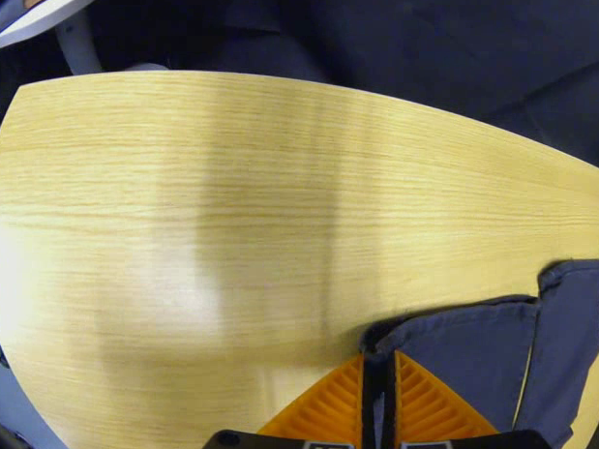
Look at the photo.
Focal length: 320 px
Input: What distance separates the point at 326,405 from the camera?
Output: 9.3 cm
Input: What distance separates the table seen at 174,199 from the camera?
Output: 12.9 cm
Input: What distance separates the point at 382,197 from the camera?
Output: 15.7 cm
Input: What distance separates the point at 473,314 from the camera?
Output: 16.1 cm
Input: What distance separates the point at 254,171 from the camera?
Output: 14.0 cm
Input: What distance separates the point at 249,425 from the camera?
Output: 12.4 cm
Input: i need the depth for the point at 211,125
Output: 13.6 cm
